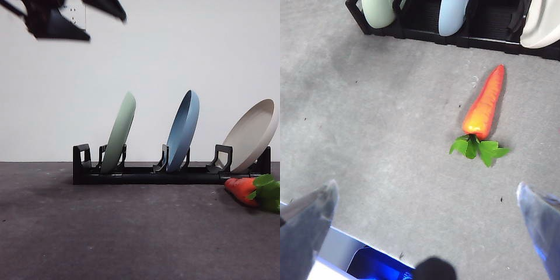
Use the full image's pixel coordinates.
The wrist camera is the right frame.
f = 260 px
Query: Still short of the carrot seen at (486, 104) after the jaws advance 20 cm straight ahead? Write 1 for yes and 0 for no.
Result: 1
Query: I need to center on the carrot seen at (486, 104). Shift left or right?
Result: right
